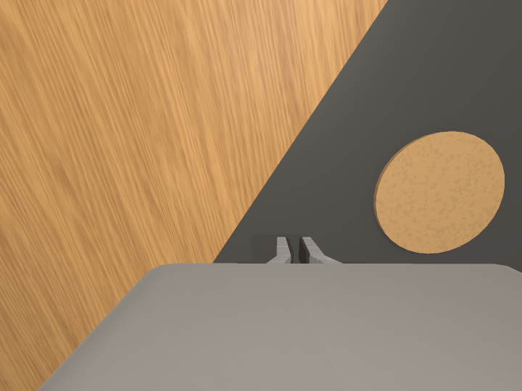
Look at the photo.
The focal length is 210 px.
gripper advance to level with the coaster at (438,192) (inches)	1.6
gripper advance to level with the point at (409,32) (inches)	1.8
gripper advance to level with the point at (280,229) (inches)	1.9
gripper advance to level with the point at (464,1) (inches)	1.7
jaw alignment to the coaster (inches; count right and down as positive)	+5.0, -1.2
